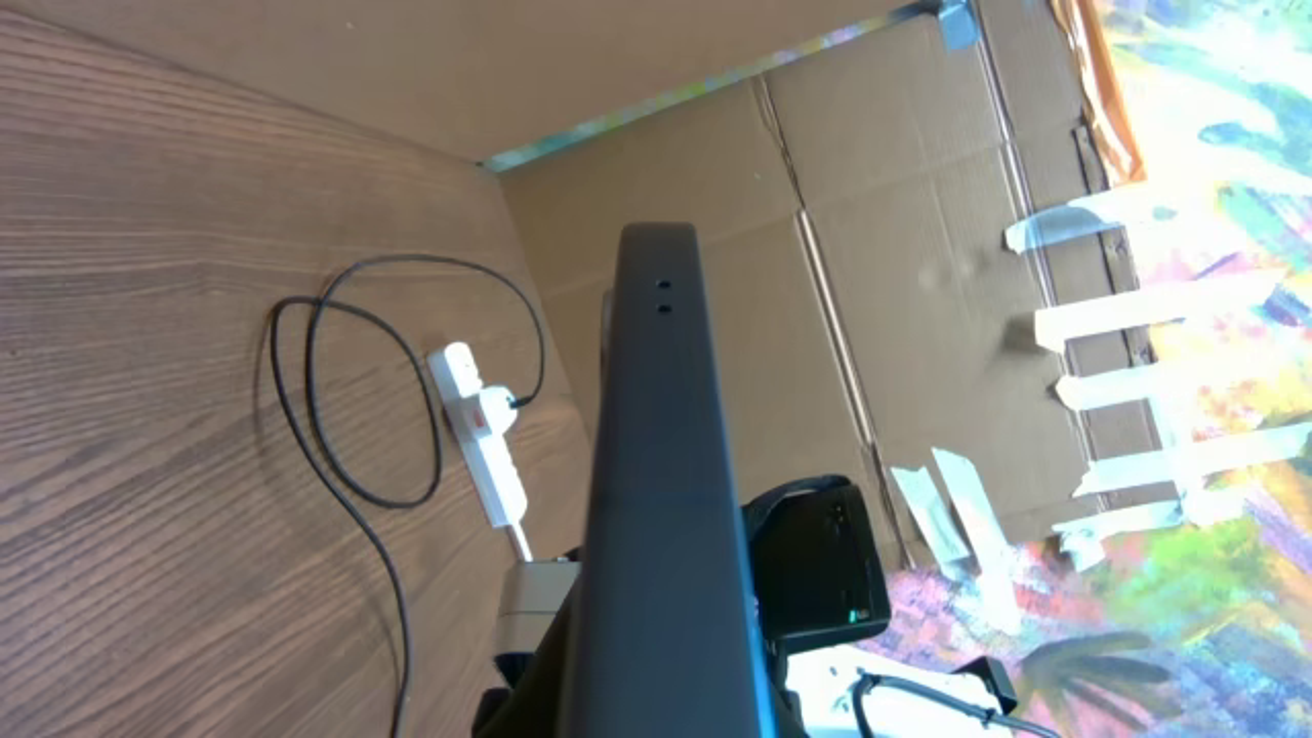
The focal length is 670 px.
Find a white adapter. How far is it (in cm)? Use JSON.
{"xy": [480, 411], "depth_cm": 69.4}
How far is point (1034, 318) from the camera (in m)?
0.997
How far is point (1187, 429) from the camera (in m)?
0.993
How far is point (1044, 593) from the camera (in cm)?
106.3
